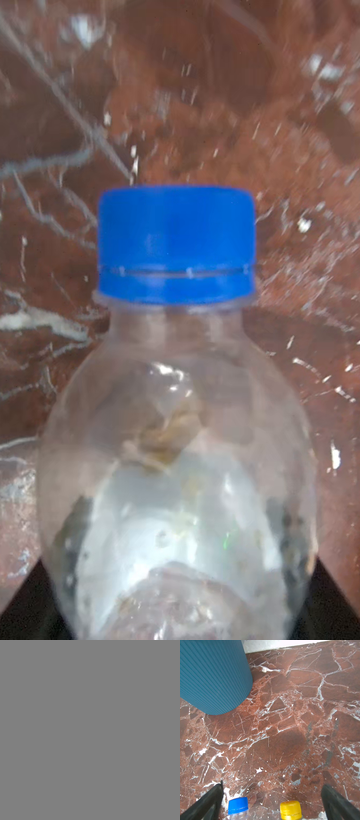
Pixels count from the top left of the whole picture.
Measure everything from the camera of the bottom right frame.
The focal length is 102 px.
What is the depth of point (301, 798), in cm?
17.7
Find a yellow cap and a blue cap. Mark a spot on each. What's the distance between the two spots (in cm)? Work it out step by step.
Yellow cap: at (290, 809), depth ≈ 13.9 cm
Blue cap: at (238, 807), depth ≈ 15.3 cm
Offset in the image plane ≈ 7.7 cm
Depth offset = 15.3 - 13.9 = 1.4 cm
Straight-line distance = sqrt(offset in the image plane^2 + depth offset^2) = sqrt(7.7^2 + 1.4^2) = 7.8 cm
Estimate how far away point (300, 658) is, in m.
0.32
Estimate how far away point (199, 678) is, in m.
0.19
